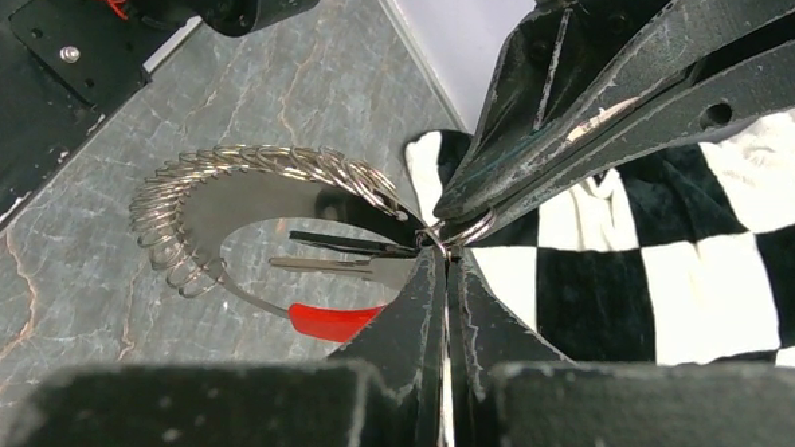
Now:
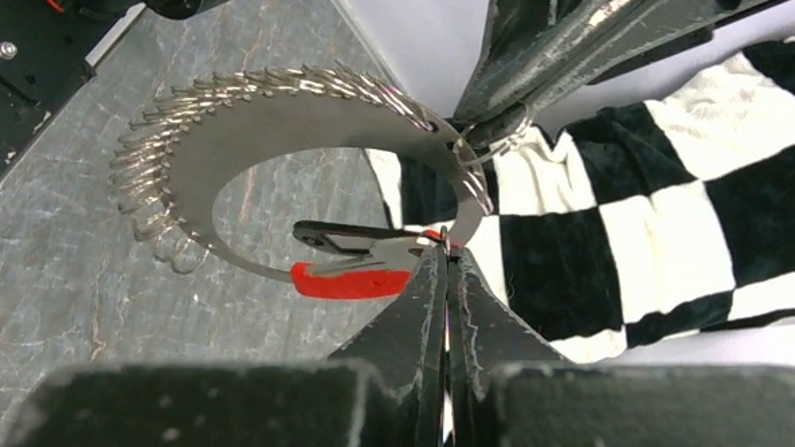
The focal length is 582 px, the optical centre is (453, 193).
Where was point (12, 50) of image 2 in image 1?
[75, 54]
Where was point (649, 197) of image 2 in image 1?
[695, 245]
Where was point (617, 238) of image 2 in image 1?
[657, 283]
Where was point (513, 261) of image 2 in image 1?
[547, 295]
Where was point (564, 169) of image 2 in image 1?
[609, 206]
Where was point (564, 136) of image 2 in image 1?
[612, 172]
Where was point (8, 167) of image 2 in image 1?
[60, 166]
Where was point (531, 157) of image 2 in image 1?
[575, 191]
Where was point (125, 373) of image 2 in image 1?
on the gripper
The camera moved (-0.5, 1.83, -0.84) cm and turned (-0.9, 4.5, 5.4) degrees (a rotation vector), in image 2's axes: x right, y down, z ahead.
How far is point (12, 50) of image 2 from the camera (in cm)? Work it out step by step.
Match in image 1: (75, 54)
Lens distortion: small
Without the rotation = (75, 54) rotated by (0.9, -4.5, -5.4) degrees = (-8, 77)
Disparity in y = 77 − 50 = 27 px
Pixels from centre = 77 − 193 = -116 px
Depth = (focal length × move down − pixels from centre × move ahead) ÷ disparity = (582 × 1.83 − (-116) × (-0.84)) ÷ 27 = (1065.06 − 97.44) ÷ 27 = 967.62 ÷ 27 = 35.8 cm
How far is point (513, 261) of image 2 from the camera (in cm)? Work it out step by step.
Match in image 1: (547, 295)
Lens distortion: small
Without the rotation = (547, 295) rotated by (0.9, -4.5, -5.4) degrees = (509, 278)
Disparity in y = 278 − 261 = 17 px
Pixels from centre = 278 − 193 = 85 px
Depth = (focal length × move down − pixels from centre × move ahead) ÷ disparity = (582 × 1.83 − 85 × (-0.84)) ÷ 17 = (1065.06 − (-71.4)) ÷ 17 = 1136.46 ÷ 17 = 66.9 cm
